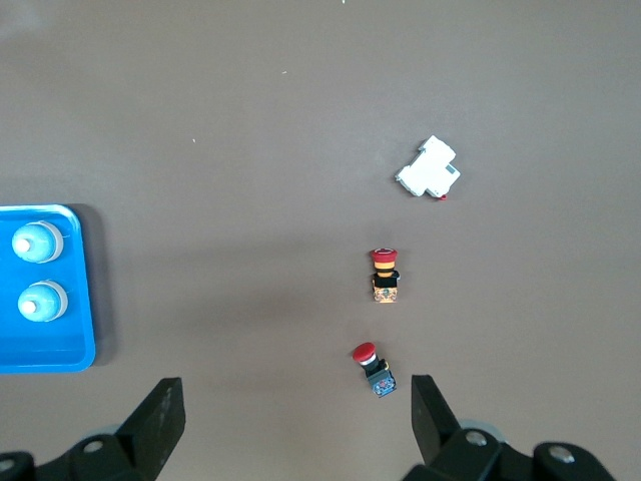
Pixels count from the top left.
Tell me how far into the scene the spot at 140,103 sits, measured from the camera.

575 mm

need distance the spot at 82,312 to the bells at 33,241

126 mm

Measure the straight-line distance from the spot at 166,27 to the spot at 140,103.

116 mm

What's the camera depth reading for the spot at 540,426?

619 mm

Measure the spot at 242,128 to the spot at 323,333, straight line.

336 mm

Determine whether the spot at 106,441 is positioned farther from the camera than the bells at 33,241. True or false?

false

